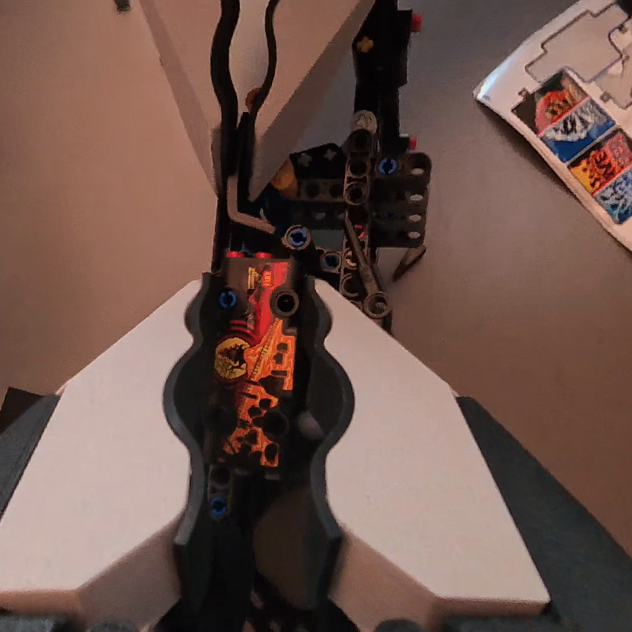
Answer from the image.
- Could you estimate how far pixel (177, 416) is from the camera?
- That's 8.8 cm.
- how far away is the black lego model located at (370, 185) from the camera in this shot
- The camera is 16.1 cm from the black lego model located at (370, 185).
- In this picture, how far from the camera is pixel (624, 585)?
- Pixel (624, 585) sits about 6.7 cm away.
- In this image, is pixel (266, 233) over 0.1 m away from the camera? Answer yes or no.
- Yes.
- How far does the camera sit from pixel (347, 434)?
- About 8.6 cm from the camera.
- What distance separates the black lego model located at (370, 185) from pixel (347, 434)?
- 9.4 cm
